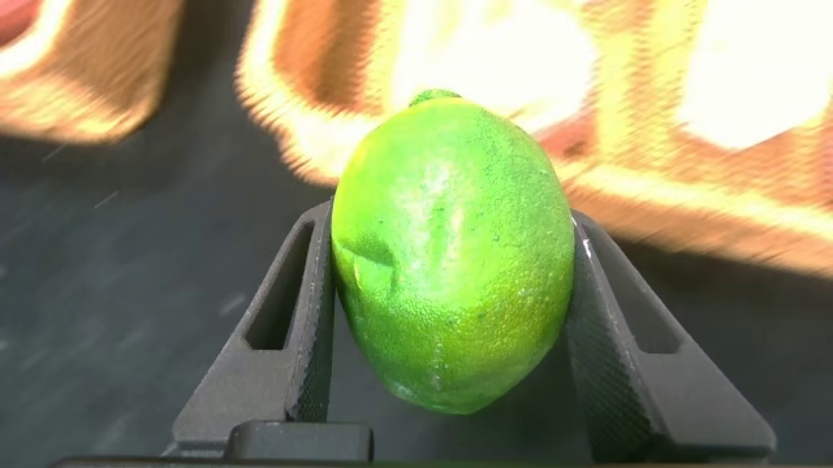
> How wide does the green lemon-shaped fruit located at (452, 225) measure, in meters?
around 0.060m
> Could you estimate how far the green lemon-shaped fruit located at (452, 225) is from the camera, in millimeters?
around 85mm
